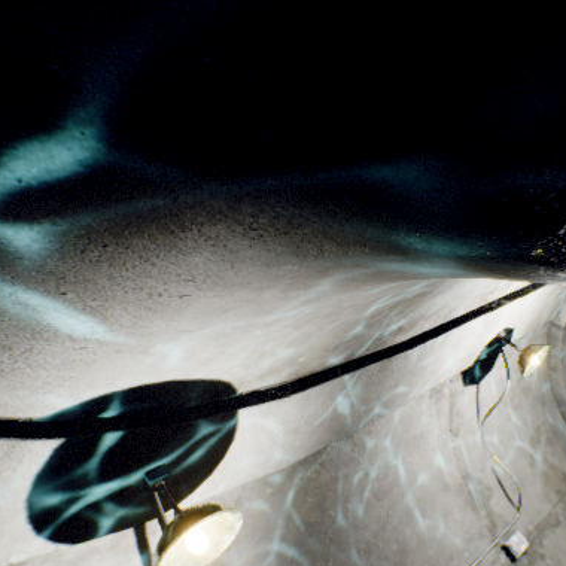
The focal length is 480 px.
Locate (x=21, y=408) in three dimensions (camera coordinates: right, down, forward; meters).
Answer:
(-1.04, 0.52, 2.05)

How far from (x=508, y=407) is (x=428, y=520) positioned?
2.11m

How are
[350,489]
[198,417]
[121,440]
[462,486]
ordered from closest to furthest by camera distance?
[121,440], [198,417], [350,489], [462,486]

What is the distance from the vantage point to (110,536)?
2.84 metres

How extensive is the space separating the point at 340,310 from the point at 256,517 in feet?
7.19

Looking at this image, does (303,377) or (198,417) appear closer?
(198,417)

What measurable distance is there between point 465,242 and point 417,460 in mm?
4632

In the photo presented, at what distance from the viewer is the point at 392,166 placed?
2.58 feet

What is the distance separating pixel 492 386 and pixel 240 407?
4.25m

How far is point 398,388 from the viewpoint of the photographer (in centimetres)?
415

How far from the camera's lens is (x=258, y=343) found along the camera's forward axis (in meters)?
2.43

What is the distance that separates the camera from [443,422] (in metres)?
5.22

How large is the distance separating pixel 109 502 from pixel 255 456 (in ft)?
3.25

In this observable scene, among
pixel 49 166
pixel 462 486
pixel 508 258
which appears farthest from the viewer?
pixel 462 486

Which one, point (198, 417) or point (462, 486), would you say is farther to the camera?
point (462, 486)

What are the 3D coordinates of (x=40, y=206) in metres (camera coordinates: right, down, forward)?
(-0.52, -0.16, 1.16)

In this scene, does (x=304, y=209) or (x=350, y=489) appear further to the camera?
(x=350, y=489)

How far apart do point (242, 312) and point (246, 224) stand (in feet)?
2.59

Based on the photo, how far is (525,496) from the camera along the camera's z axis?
5578 millimetres

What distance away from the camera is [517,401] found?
6165 millimetres

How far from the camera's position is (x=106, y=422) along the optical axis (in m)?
2.35

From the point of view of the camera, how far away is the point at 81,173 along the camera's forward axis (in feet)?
3.45

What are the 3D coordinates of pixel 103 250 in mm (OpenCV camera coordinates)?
(-460, -75, 1344)
